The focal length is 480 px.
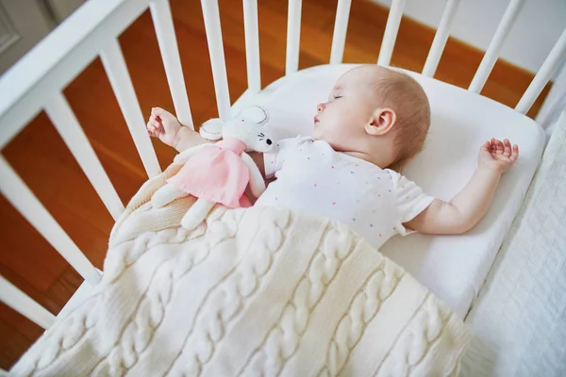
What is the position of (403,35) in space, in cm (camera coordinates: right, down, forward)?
(40, -51, 160)

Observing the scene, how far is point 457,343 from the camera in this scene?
2.21ft

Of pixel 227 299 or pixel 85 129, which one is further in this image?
pixel 85 129

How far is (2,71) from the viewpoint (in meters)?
1.35

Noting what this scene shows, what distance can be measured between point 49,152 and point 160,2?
90cm

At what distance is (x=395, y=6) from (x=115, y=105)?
906 millimetres

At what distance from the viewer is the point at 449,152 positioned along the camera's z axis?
93cm

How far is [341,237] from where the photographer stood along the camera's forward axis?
70cm

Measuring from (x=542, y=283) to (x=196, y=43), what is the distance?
1.24 metres

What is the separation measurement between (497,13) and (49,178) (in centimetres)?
135

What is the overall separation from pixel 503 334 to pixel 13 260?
3.68 ft

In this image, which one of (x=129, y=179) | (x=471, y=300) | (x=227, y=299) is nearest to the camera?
(x=227, y=299)

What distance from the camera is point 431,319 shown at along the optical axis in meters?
0.67

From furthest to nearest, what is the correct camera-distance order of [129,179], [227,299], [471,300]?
[129,179]
[471,300]
[227,299]

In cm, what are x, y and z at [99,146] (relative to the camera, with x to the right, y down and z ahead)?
(-53, -12, 138)

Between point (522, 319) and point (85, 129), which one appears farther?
point (85, 129)

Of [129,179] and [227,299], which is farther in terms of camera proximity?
[129,179]

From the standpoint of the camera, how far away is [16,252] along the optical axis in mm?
1228

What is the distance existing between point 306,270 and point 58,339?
0.34 m

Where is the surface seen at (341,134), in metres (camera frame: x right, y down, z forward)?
(0.11, -0.10, 0.88)

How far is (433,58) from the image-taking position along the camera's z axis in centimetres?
97

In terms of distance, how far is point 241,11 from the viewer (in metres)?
1.63

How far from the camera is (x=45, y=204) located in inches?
51.1
